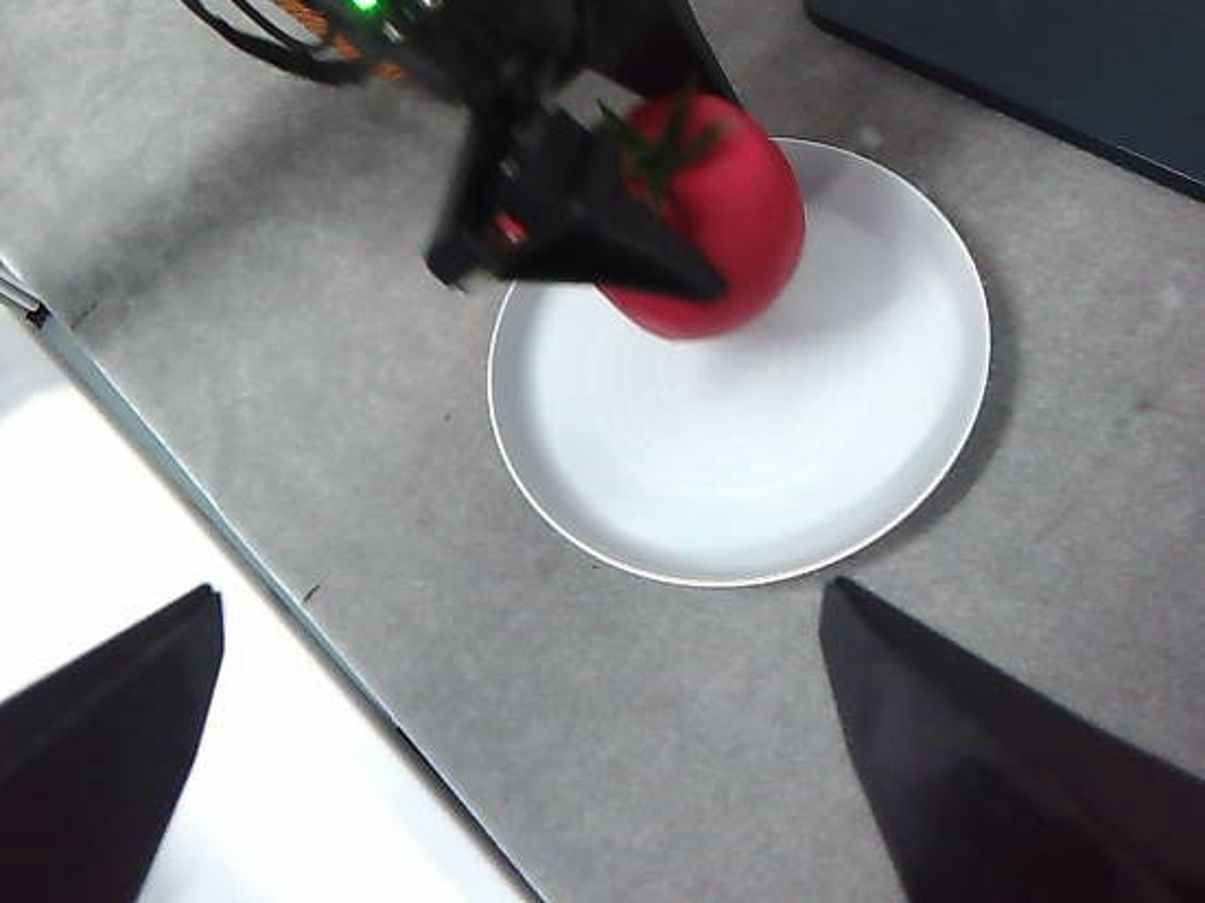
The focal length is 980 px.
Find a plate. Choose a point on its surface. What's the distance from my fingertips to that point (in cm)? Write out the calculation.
Where the fingertips would meet: pixel (530, 612), depth: about 12.3 cm
Plate: pixel (792, 444), depth: about 36.0 cm
Forward = object depth - fingertip depth = 36.0 - 12.3 = 23.7 cm
Right of the fingertips: about 9.7 cm
Down from the fingertips: about -0.4 cm
Distance = sqrt(forward^2 + right^2 + down^2) = sqrt(23.7^2 + 9.7^2 + (-0.4)^2) = 25.6 cm
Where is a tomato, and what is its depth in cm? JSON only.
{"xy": [724, 224], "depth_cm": 31.5}
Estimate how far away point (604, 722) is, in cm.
34.6
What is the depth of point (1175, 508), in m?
0.311
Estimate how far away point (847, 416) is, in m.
0.356
